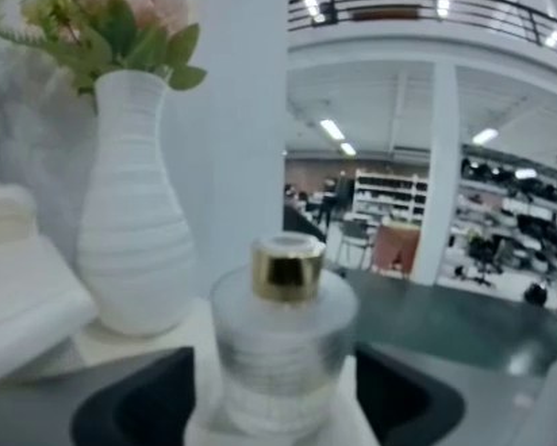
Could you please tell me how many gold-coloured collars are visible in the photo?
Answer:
Just one.
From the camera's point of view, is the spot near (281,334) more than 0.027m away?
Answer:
Yes.
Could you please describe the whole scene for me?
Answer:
In the foreground, a clear, rounded glass container with a gold neck stands near the dark gripper fingers, with a ridged white vase of flowers and leaves to the left. Behind them is a large, bright indoor workspace with a white pillar, shelving, chairs and ceiling lights. A railing runs along an upper level at the top.
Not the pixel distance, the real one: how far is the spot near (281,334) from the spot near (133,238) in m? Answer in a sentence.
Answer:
The segment joining the spot near (281,334) and the spot near (133,238) has a length of 0.12m.
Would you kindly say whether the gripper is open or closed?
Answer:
It is open.
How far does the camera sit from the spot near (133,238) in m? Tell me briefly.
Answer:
The spot near (133,238) is at a depth of 0.12m.
